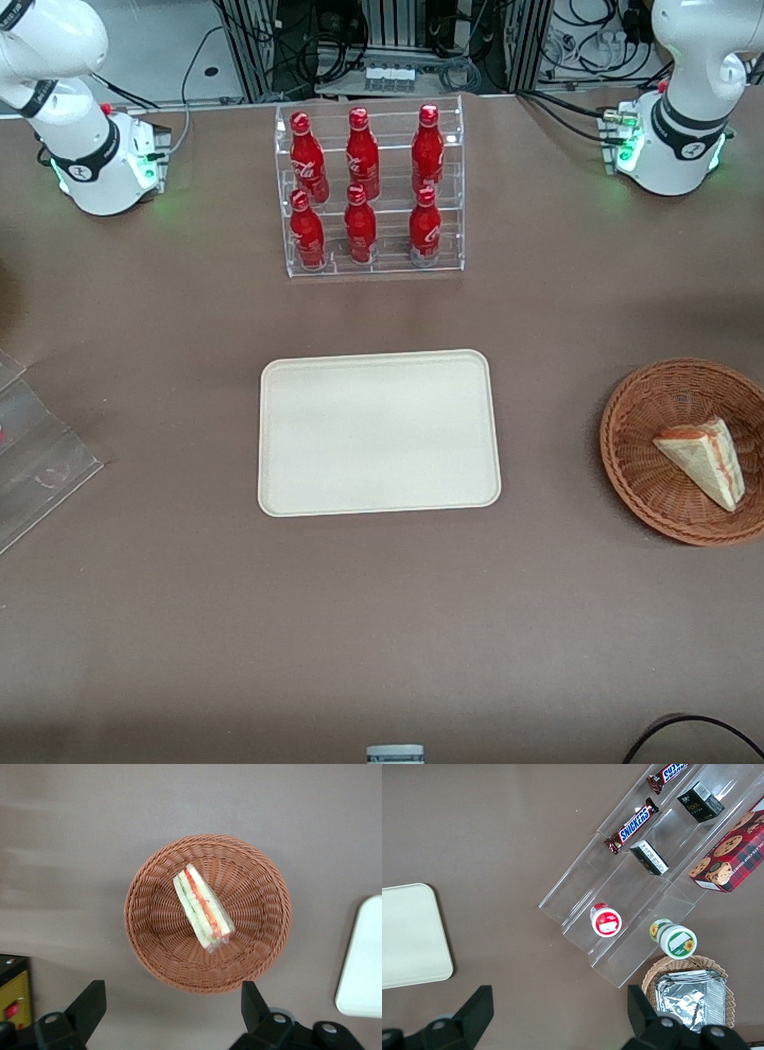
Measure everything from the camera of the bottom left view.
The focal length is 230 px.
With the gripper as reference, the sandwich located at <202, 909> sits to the right.
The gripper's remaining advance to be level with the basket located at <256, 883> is 28 centimeters.
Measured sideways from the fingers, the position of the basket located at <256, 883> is 13 centimeters right.
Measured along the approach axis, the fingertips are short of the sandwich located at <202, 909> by 20 centimeters.
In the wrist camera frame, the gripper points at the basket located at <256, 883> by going up.
